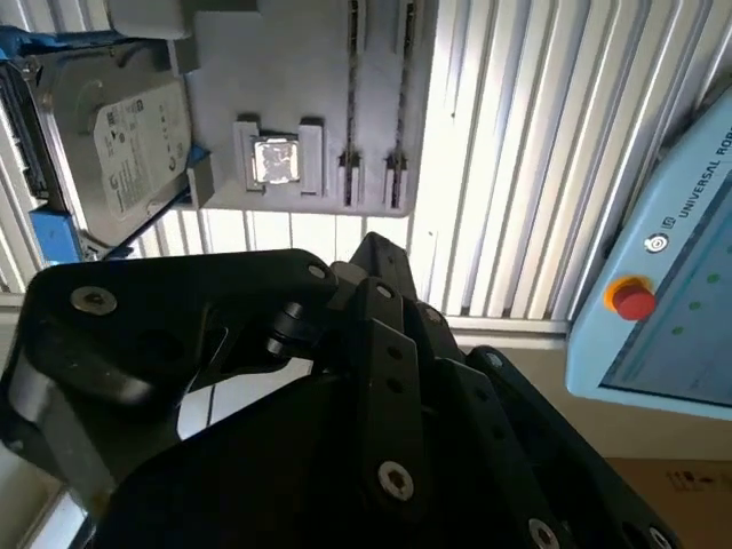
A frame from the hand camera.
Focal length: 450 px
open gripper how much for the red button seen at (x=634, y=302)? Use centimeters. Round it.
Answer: roughly 3 centimeters
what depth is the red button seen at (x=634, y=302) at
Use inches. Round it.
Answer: Its depth is about 14 inches.
